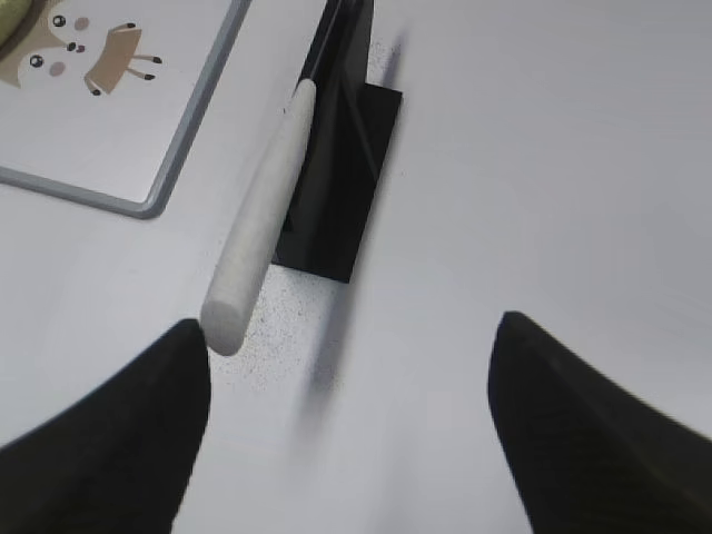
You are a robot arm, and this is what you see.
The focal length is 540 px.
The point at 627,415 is 27.5 centimeters above the work surface.
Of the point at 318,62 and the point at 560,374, the point at 560,374 is higher.
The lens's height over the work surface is 35.7 centimeters.
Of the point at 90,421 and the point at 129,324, the point at 129,324 is lower.
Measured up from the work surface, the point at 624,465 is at 28.0 centimeters.
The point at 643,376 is 0.0 centimeters above the work surface.
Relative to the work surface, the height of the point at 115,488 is 27.2 centimeters.
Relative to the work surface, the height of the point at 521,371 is 25.2 centimeters.
